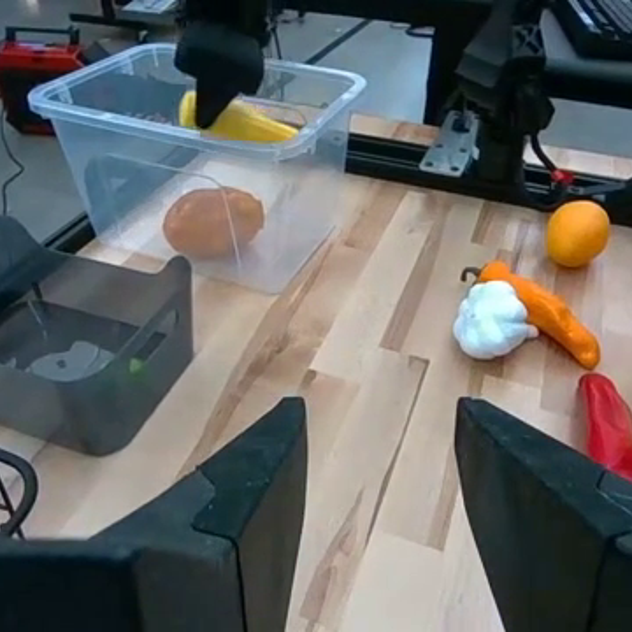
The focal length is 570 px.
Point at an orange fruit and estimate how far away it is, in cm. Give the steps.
Location: (578, 230)
Edges: (546, 233), (610, 233)
Apparent size = 610 − 546 = 64 px
Physical size ≈ 5.7 cm
Depth = focal length × physical size ÷ apparent size = 570 × 5.7 ÷ 64 = 50.8 cm
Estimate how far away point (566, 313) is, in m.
0.458
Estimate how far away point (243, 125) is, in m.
0.455
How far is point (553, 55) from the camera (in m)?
0.854
